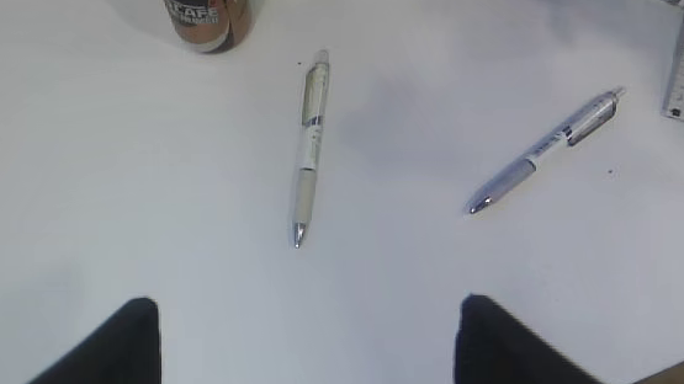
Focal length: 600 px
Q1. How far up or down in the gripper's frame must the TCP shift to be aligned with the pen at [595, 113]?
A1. Down by 37 millimetres.

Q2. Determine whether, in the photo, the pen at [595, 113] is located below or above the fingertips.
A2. Above.

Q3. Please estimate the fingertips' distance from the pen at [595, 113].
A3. 379 millimetres.

